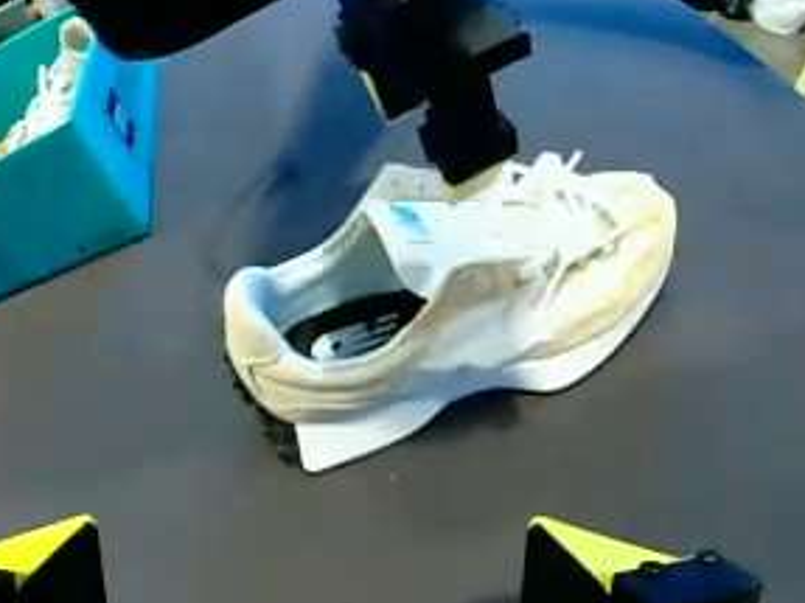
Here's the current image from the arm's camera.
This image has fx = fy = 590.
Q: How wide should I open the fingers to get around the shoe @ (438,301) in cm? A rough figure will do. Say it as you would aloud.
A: Twelve centimetres
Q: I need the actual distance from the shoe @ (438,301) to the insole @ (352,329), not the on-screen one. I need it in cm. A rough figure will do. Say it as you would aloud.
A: Eight centimetres
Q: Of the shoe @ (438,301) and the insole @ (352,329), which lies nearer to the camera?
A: The shoe
